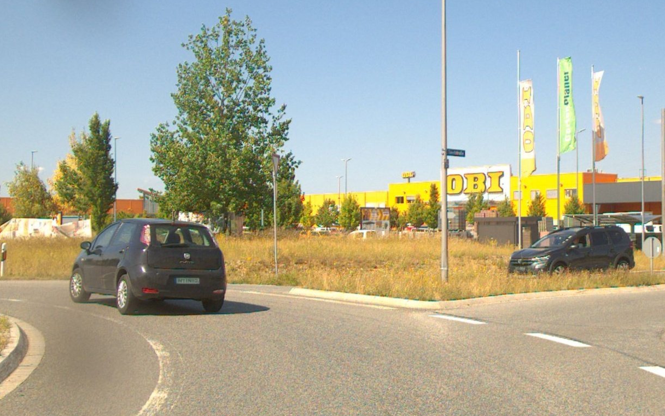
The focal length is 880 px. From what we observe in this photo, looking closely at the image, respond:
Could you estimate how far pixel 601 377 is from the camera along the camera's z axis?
8308mm

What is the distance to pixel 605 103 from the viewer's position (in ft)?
143

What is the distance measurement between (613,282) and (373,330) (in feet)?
40.2

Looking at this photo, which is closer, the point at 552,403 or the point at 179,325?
the point at 552,403

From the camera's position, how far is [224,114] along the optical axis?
142 ft

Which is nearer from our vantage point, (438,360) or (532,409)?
(532,409)

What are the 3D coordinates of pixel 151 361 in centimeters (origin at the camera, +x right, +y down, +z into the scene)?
(-186, 151, 931)

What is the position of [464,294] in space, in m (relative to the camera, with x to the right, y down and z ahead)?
(2.65, 1.65, 17.58)

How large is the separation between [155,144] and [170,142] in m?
0.82

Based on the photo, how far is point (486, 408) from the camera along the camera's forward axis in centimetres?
702

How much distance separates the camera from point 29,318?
13327mm

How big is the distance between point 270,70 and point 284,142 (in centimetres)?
357

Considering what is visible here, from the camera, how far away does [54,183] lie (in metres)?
65.1

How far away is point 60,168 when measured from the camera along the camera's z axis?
2541 inches

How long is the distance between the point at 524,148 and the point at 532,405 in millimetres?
34997

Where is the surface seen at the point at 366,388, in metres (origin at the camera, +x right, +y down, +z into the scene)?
(0.31, 1.56, 8.01)

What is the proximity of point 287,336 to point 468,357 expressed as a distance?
280 cm

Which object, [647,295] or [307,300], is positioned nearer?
[307,300]

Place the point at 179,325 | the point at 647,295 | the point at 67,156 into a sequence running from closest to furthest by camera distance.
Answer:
the point at 179,325
the point at 647,295
the point at 67,156

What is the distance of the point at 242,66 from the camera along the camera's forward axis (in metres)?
42.0

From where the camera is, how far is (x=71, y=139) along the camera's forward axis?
64.8 meters

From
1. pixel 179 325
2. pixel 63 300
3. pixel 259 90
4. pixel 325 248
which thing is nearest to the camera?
pixel 179 325

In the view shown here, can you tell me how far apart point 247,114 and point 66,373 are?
35.7m
